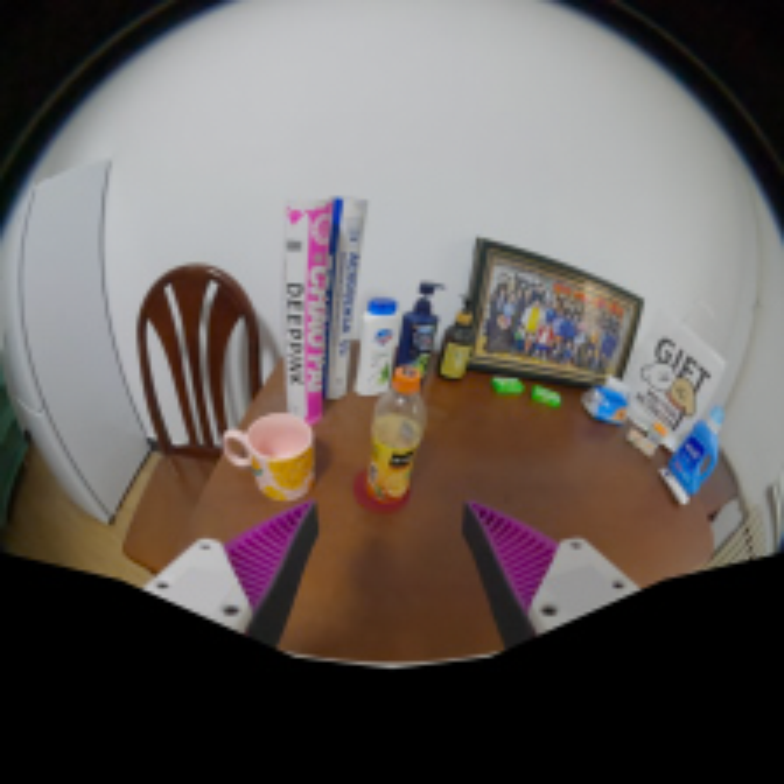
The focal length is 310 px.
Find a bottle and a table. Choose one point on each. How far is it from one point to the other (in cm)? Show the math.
Bottle: at (400, 428), depth ≈ 34.2 cm
Table: at (421, 561), depth ≈ 36.8 cm
Gap in the image plane ≈ 19.2 cm
Depth gap = 36.8 - 34.2 = 2.6 cm
Distance = √(gap in the image plane² + depth gap²) = √(19.2² + 2.6²) = 19.4 cm
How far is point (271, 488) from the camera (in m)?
0.394
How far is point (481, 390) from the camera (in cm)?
76.3
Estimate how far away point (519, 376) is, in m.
0.833
